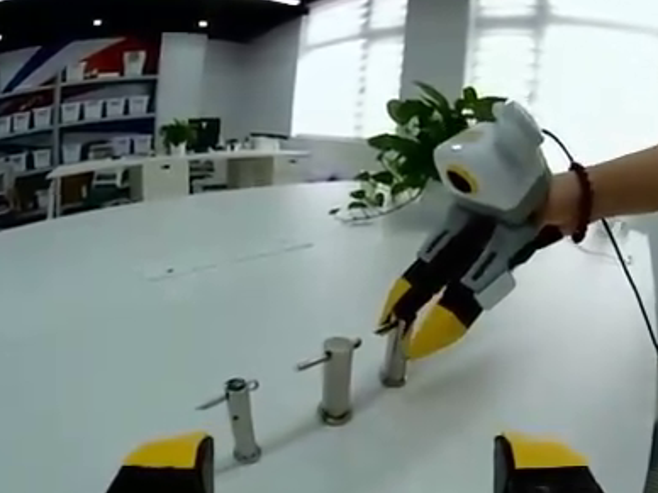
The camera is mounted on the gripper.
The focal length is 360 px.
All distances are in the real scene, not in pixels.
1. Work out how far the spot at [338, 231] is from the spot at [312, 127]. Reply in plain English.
My estimate is 3.78 m.
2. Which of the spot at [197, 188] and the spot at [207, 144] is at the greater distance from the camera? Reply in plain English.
The spot at [197, 188] is the farther one.
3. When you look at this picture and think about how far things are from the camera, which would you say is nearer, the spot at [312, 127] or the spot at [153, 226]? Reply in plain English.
The spot at [153, 226] is closest.
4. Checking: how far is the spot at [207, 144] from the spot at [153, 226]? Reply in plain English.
Around 3.31 m, point to point.
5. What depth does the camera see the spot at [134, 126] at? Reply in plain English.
It's roughly 4.56 m from the lens.
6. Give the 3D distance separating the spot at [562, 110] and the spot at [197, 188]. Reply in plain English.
My estimate is 4.12 m.
